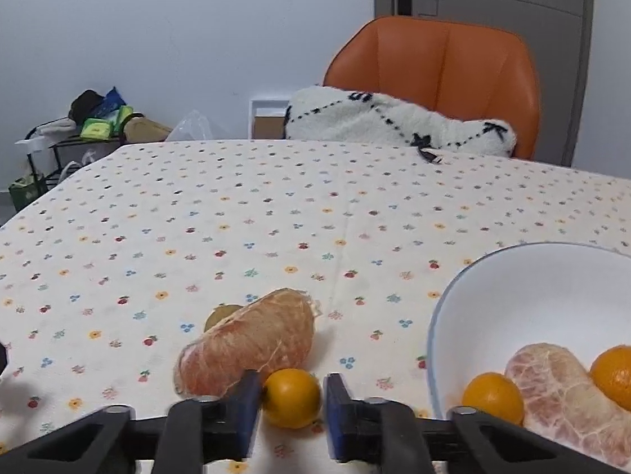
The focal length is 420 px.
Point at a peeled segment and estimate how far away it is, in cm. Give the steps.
Position in the image: (269, 336)
Edges: (173, 377), (313, 317)
Size in the image = √((313 − 173)² + (377 − 317)²) = 152 px
Actual size ≈ 6.7 cm
Depth = focal length × actual size ÷ size in the image = 420 × 6.7 ÷ 152 = 18.5 cm
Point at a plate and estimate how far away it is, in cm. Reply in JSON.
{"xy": [581, 298], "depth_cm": 19.5}
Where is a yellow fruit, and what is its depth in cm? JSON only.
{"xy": [622, 372], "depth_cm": 13.1}
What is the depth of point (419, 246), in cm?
27.7
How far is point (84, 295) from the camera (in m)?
0.244
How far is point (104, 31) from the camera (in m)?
1.493
